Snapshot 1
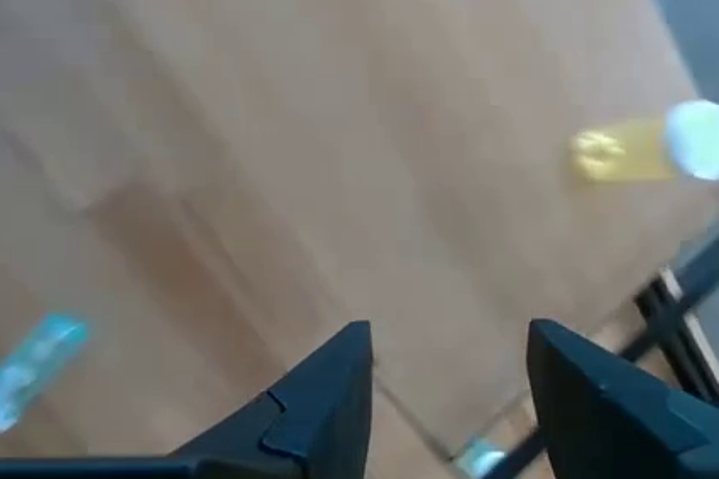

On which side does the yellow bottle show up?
right
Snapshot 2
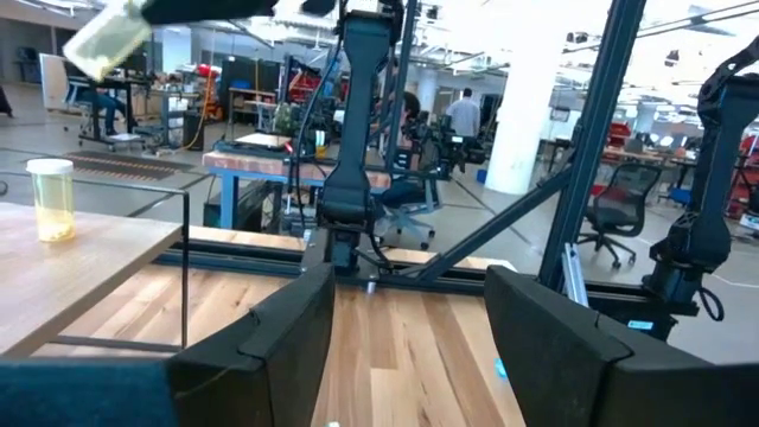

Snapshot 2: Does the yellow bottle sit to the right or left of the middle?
left
